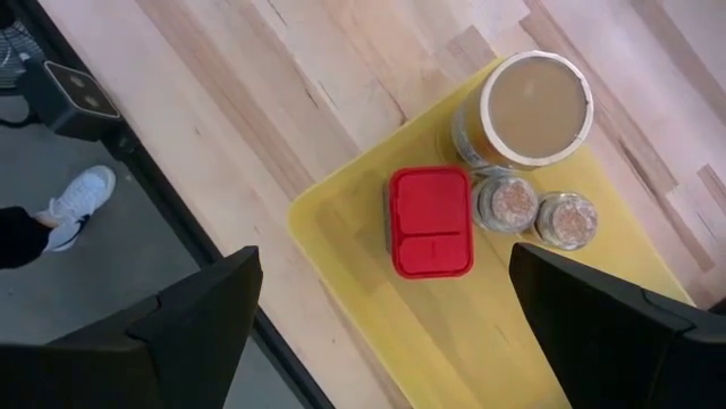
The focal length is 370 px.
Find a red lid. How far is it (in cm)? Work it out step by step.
Location: (429, 202)
Edge pixels: (427, 167), (433, 277)
Size in pixels = √((433 − 427)² + (277 − 167)²) = 110 px
Physical size ≈ 6.4 cm
Depth = focal length × physical size / size in pixels = 370 × 6.4 / 110 = 21.5 cm
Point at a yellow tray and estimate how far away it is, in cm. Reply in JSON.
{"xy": [445, 328], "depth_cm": 29.8}
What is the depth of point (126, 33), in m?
0.30
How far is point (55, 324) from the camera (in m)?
1.07
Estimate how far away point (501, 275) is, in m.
0.30
